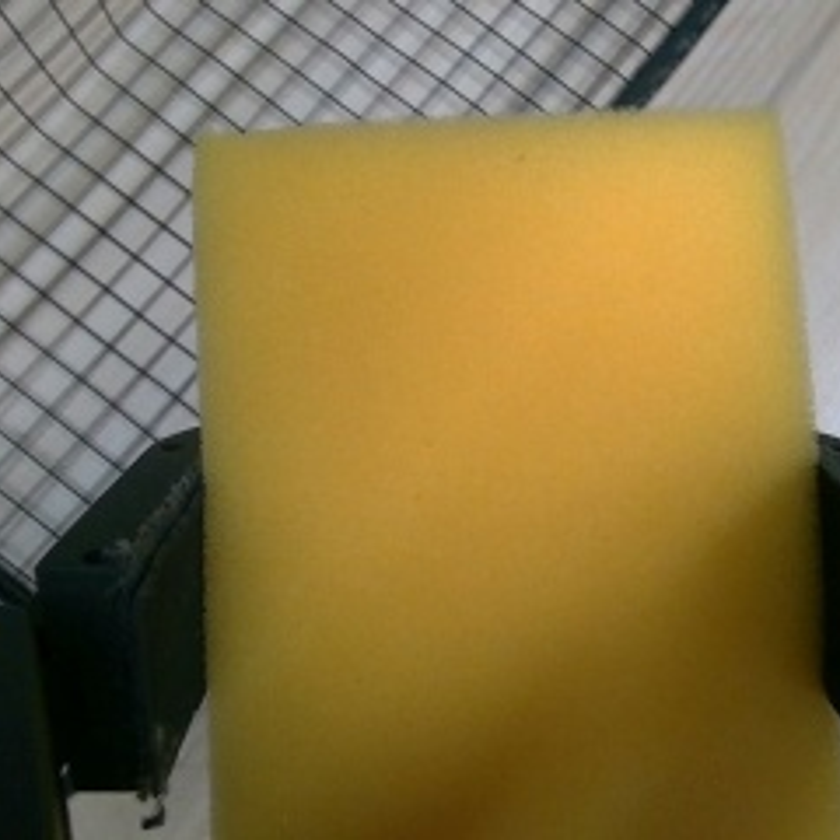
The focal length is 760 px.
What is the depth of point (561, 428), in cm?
8.0
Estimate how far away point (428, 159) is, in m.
0.08
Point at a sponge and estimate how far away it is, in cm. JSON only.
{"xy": [502, 474], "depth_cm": 8.0}
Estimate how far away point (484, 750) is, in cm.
7.8
